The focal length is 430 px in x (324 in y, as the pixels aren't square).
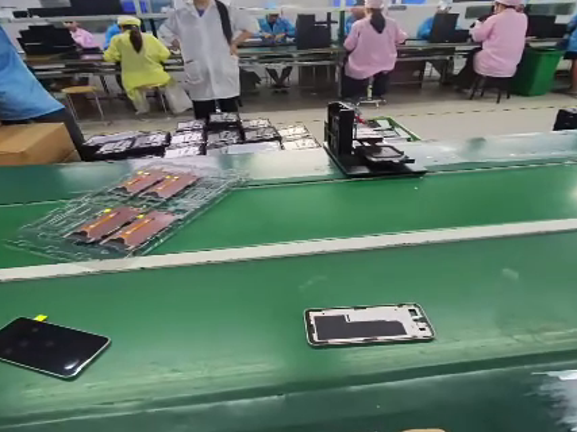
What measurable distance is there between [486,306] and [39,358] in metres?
0.60

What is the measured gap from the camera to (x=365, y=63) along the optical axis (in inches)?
145.91

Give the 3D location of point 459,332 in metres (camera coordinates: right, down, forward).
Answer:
(0.223, 0.201, 0.559)

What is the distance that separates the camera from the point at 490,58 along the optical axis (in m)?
4.22

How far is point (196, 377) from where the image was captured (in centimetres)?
50.0

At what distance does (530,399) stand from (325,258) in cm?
36.3

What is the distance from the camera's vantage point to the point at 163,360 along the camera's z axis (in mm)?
527

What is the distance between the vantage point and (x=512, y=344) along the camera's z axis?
53.2 centimetres

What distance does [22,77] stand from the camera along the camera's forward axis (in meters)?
2.24

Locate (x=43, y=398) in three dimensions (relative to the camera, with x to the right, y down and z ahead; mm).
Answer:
(-274, 271, 479)

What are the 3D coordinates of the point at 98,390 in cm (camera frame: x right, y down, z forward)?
(-21.7, 26.5, 48.9)

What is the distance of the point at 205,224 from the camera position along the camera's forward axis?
838mm

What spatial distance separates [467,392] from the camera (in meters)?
0.46

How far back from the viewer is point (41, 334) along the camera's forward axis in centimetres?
57.6

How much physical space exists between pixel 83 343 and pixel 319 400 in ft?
1.05
